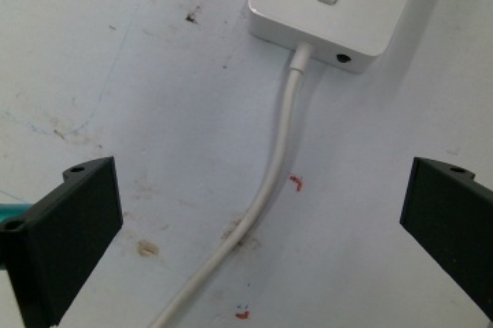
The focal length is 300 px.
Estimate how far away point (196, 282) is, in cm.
20.2
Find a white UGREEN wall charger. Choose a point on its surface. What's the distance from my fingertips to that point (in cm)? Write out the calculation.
Where the fingertips would meet: pixel (259, 183), depth ≈ 11.4 cm
White UGREEN wall charger: pixel (348, 26), depth ≈ 17.1 cm
Ahead = object depth - fingertip depth = 17.1 - 11.4 = 5.7 cm
Right of the fingertips ≈ 5.7 cm
Down from the fingertips ≈ -8.7 cm
Straight-line distance = sqrt(ahead^2 + right^2 + down^2) = sqrt(5.7^2 + 5.7^2 + (-8.7)^2) = 11.9 cm
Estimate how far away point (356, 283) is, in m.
0.20
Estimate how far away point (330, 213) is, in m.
0.20
